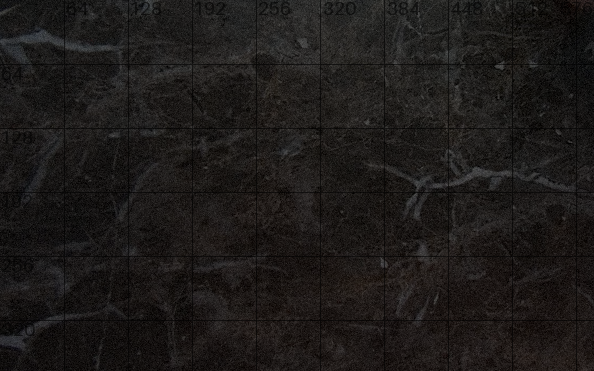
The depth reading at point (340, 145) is two hundred forty-eight millimetres.
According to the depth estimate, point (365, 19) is two hundred thirty-six millimetres from the camera.
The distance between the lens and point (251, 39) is two hundred thirty-five millimetres.
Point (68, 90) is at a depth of two hundred thirty-seven millimetres.
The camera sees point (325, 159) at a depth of two hundred fifty millimetres.
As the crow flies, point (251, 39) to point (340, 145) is eighty-nine millimetres.
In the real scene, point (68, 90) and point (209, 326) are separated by one hundred sixty-six millimetres, point to point.
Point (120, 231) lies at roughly two hundred fifty-two millimetres from the camera.
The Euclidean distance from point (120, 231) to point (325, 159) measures one hundred thirty-eight millimetres.
